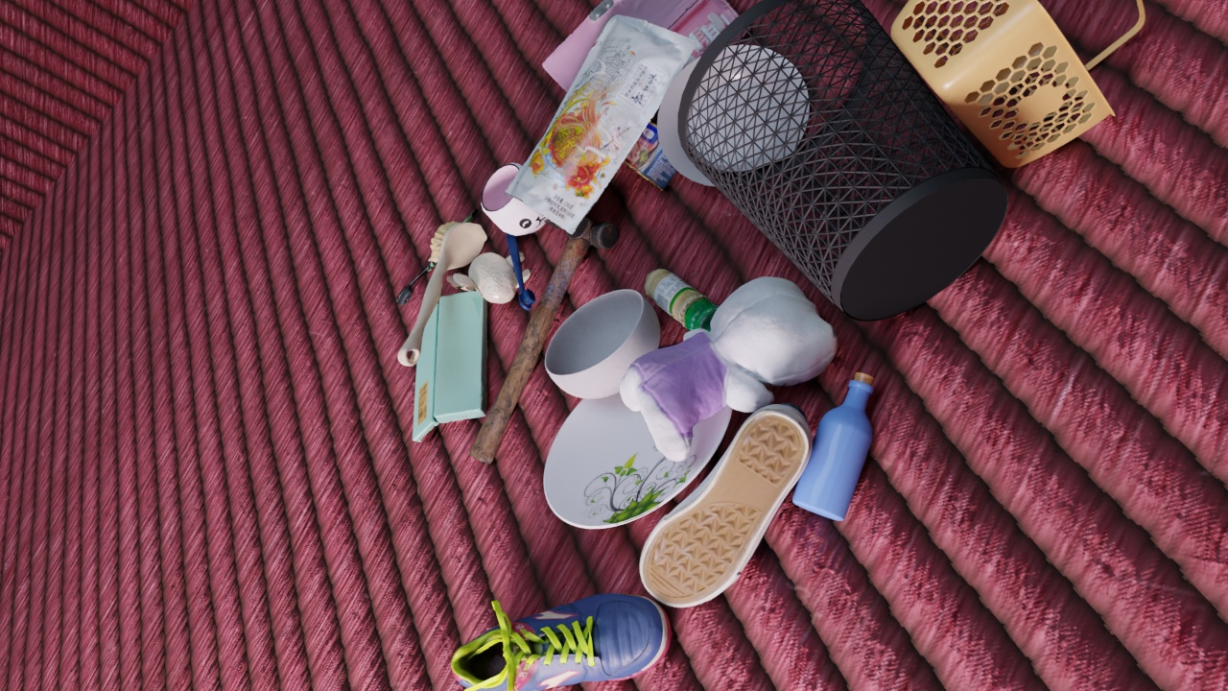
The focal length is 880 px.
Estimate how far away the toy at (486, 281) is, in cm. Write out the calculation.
Edge pixels: (447, 279), (516, 279)
Actual span parallel to the image plane ~ 9.2 cm
Apparent span = 516 - 447 = 69 px
Depth = focal length * actual span / apparent span = 880 * 9.2 / 69 = 117.3 cm
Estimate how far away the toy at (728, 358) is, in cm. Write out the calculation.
Edge pixels: (645, 423), (815, 307)
Actual span parallel to the image plane ~ 19.6 cm
Apparent span = sqrt((815 - 645)**2 + (423 - 307)**2) = 206 px
Depth = focal length * actual span / apparent span = 880 * 19.6 / 206 = 83.7 cm
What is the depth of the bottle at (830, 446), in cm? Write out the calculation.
Edge pixels: (866, 374), (815, 514)
Actual span parallel to the image plane ~ 13.3 cm
Apparent span = sqrt((866 - 815)**2 + (514 - 374)**2) = 149 px
Depth = focal length * actual span / apparent span = 880 * 13.3 / 149 = 78.6 cm
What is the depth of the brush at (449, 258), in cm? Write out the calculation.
Edge pixels: (479, 224), (399, 363)
Actual span parallel to the image plane ~ 21.4 cm
Apparent span = sqrt((479 - 399)**2 + (363 - 224)**2) = 160 px
Depth = focal length * actual span / apparent span = 880 * 21.4 / 160 = 117.7 cm
